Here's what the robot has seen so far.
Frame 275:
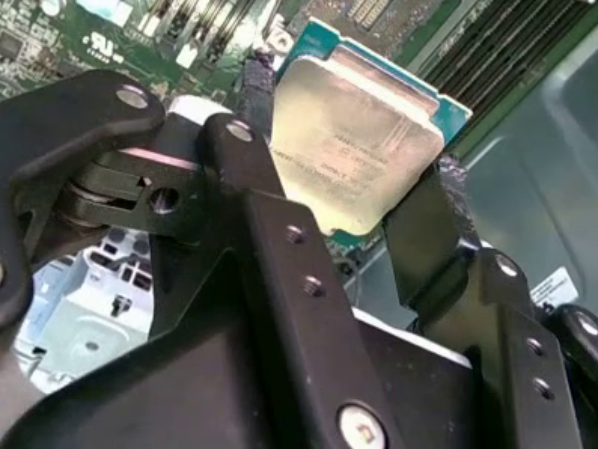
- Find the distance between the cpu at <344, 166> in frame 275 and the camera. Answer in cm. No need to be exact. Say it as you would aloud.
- fifteen centimetres
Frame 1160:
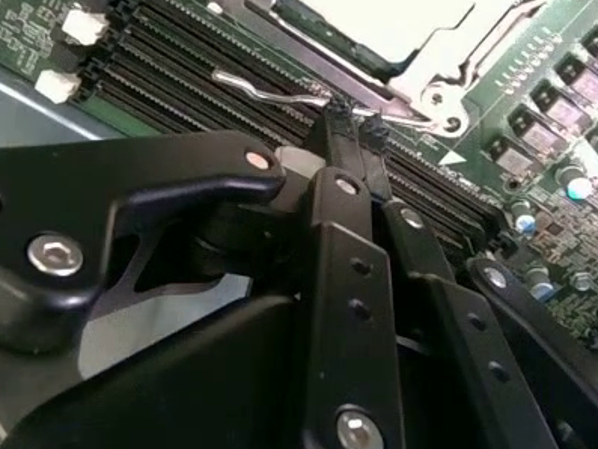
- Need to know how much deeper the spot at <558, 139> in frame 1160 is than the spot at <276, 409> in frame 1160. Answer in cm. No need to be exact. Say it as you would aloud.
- eleven centimetres
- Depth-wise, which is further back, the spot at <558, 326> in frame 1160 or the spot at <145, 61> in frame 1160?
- the spot at <145, 61> in frame 1160
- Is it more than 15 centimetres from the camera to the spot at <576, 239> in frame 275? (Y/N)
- Y
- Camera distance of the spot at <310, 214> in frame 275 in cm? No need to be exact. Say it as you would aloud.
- nine centimetres
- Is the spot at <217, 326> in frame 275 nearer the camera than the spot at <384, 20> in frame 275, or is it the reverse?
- the spot at <217, 326> in frame 275
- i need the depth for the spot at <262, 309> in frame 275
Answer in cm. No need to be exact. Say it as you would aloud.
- seven centimetres
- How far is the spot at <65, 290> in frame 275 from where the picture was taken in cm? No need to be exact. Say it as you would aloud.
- twenty-eight centimetres
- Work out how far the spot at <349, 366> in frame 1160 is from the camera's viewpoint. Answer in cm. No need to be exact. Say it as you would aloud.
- seven centimetres
